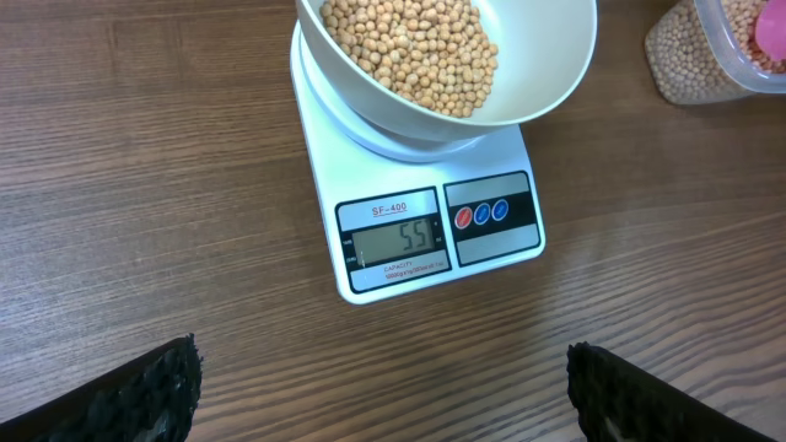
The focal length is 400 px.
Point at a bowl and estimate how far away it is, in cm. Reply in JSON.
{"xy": [542, 31], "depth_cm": 24.4}
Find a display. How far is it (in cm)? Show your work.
Location: (405, 238)
Opposite edges: (355, 251), (431, 232)
Apparent size = sqrt((431 - 355)^2 + (251 - 232)^2) = 78 px
Actual size ≈ 5.1 cm
Depth = focal length * actual size / apparent size = 400 * 5.1 / 78 = 26.2 cm
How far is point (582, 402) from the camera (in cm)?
9.6
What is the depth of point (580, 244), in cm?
31.1
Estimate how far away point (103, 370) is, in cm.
20.6
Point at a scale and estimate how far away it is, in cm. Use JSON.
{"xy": [432, 220], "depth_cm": 25.6}
